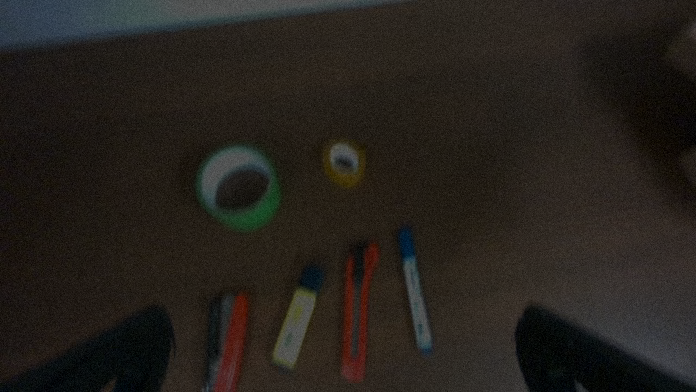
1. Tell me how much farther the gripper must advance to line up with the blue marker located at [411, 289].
25.1 centimeters
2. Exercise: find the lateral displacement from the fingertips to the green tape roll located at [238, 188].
14.1 centimeters to the left
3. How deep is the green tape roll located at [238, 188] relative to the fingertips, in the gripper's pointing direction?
34.1 centimeters
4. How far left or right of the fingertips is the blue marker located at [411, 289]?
7.3 centimeters to the right
